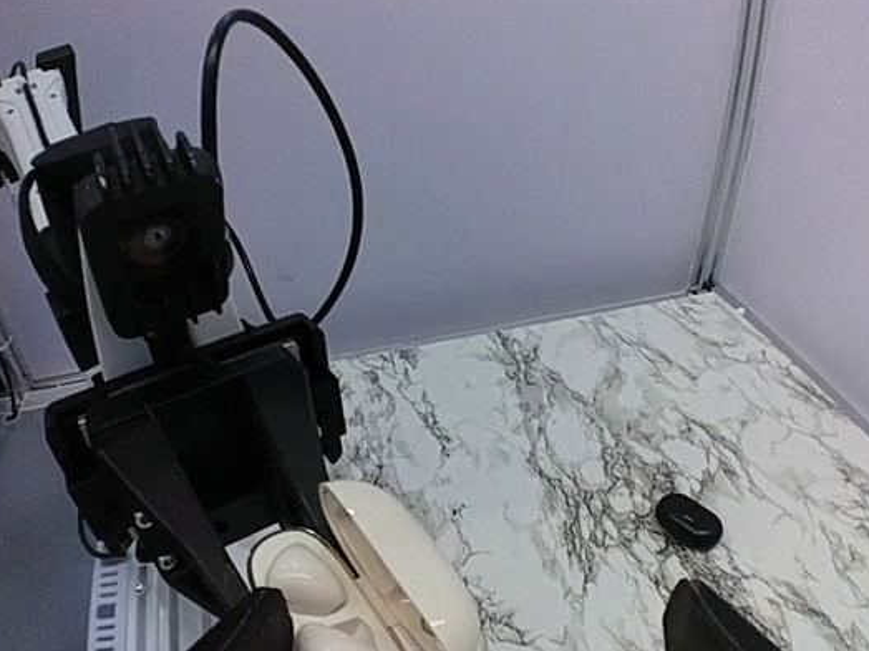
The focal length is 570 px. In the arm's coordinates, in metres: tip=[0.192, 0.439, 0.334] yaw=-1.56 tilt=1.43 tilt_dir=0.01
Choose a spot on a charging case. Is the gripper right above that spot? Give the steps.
Charging case: pixel (407, 603)
Spot straight below the gripper: (479, 646)
Error right in the picture: about -0.015 m
Error up in the picture: about 0.010 m
Picture right, in the arm's axes = (cos(yaw), sin(yaw)) = (cos(-1.56), sin(-1.56)) = (0.011, -1.000)
Picture up, in the arm's axes = (-sin(yaw), cos(yaw)) = (1.000, 0.011)
Move = error right * picture right + error up * picture up = -0.015 * (0.011, -1.000) + 0.010 * (1.000, 0.011) = (0.010, 0.015) m
New position = tip + move = (0.192, 0.439) + (0.010, 0.015) = (0.202, 0.454) m
Length of the move = sqrt(0.010^2 + 0.015^2) = 0.018 m
Lined up (within 0.02 m)? 0.018 < 0.02, so yes
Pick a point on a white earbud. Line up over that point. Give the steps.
White earbud: pixel (314, 592)
Spot straight below the gripper: (479, 646)
Error right in the picture: about -0.035 m
Error up in the picture: about 0.011 m
Picture right, in the arm's axes = (cos(yaw), sin(yaw)) = (cos(-1.56), sin(-1.56)) = (0.011, -1.000)
Picture up, in the arm's axes = (-sin(yaw), cos(yaw)) = (1.000, 0.011)
Move = error right * picture right + error up * picture up = -0.035 * (0.011, -1.000) + 0.011 * (1.000, 0.011) = (0.011, 0.035) m
New position = tip + move = (0.192, 0.439) + (0.011, 0.035) = (0.203, 0.474) m
Length of the move = sqrt(0.011^2 + 0.035^2) = 0.037 m
Lined up already (within 0.02 m)? 0.037 >= 0.02, so no
